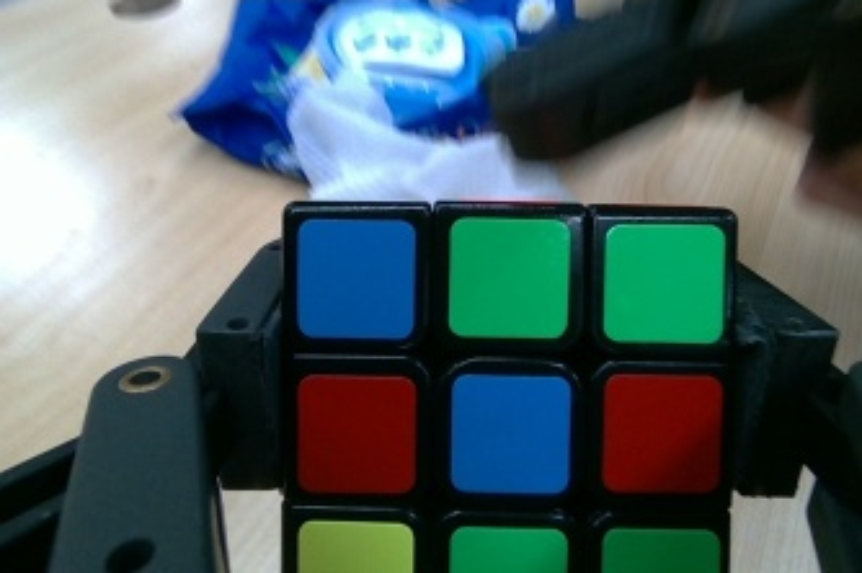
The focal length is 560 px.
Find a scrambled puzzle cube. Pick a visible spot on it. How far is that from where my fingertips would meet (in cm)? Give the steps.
Where the fingertips would meet: pixel (475, 300), depth ≈ 11.4 cm
Scrambled puzzle cube: pixel (507, 349), depth ≈ 7.0 cm
Ahead = object depth − fingertip depth = 7.0 − 11.4 = -4.4 cm
Right of the fingertips ≈ 0.0 cm
Down from the fingertips ≈ 0.3 cm
Distance = √(ahead² + right² + down²) = √((-4.4)² + 0.0² + 0.3²) = 4.4 cm
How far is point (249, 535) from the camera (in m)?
0.171
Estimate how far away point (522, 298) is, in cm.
7.2
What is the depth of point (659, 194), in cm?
27.4
